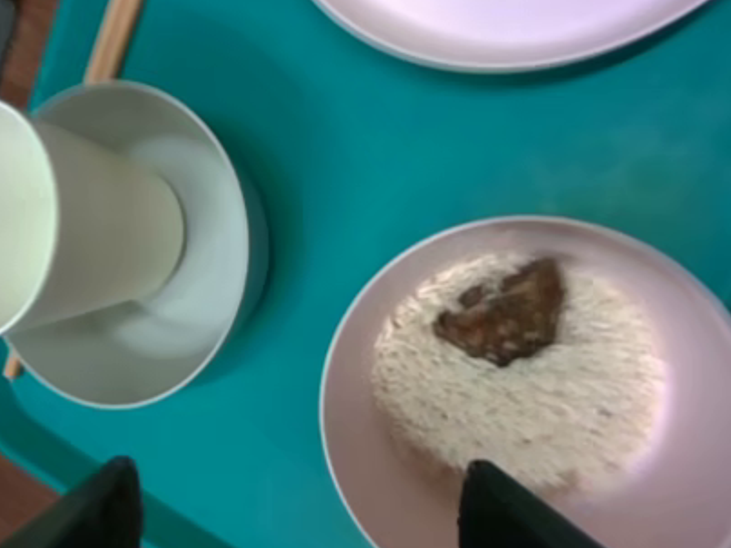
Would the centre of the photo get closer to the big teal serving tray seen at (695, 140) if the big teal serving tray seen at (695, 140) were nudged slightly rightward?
No.
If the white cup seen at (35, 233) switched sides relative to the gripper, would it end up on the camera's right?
Yes.
